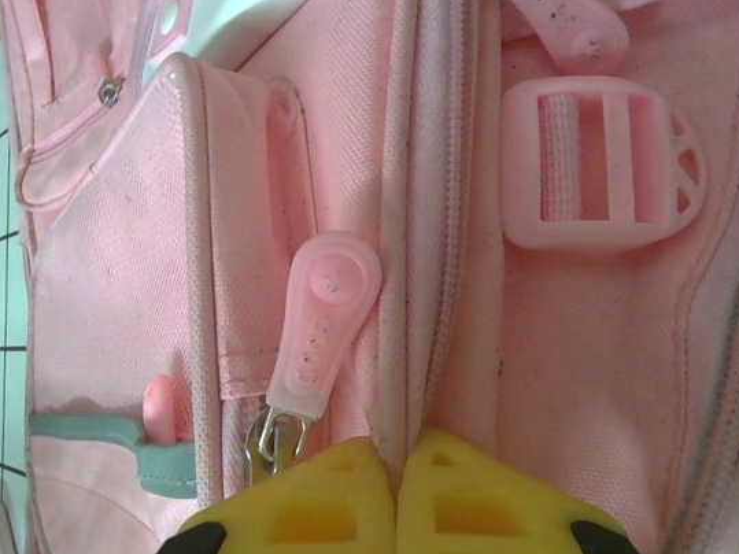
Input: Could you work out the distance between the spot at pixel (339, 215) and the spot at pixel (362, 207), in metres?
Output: 0.006 m
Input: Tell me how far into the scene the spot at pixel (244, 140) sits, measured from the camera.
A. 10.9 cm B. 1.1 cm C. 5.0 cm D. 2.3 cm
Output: A
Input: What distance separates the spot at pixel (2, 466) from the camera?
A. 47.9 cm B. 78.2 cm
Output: A
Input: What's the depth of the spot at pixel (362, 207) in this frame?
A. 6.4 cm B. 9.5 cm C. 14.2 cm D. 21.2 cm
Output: B
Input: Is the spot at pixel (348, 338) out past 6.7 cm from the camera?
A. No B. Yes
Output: B
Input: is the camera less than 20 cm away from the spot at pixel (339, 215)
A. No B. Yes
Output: B
